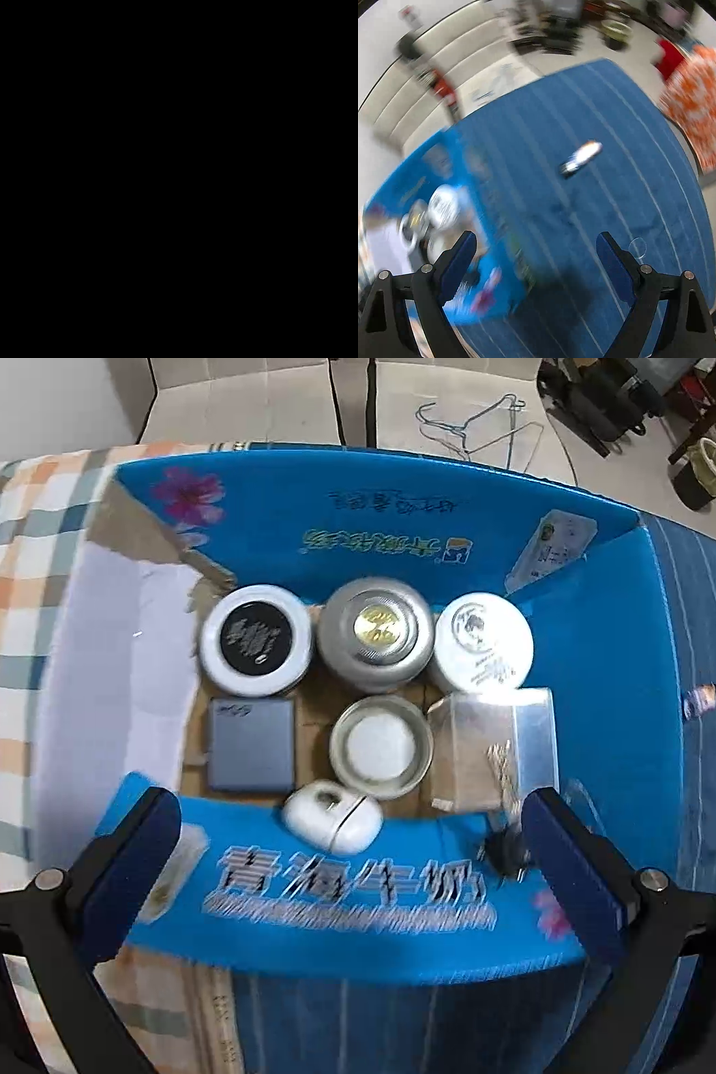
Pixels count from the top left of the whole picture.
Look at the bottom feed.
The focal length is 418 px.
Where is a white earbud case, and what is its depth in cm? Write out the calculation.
Position in the image: (331, 816)
Edges: (287, 798), (374, 839)
Size in the image = sqrt((374 - 287)**2 + (839 - 798)**2) = 96 px
Actual size ~ 5.6 cm
Depth = focal length * actual size / size in the image = 418 * 5.6 / 96 = 24.4 cm
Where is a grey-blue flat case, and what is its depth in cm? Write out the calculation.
Position in the image: (251, 744)
Edges: (250, 793), (252, 700)
Size in the image = sqrt((252 - 250)**2 + (793 - 700)**2) = 93 px
Actual size ~ 5.7 cm
Depth = focal length * actual size / size in the image = 418 * 5.7 / 93 = 25.6 cm
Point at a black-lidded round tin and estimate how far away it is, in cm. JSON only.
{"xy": [256, 640], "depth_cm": 26.2}
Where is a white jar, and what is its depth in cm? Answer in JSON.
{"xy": [482, 640], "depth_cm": 25.4}
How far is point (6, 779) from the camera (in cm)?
26.0
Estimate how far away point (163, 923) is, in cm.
16.0
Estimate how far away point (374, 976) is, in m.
0.148
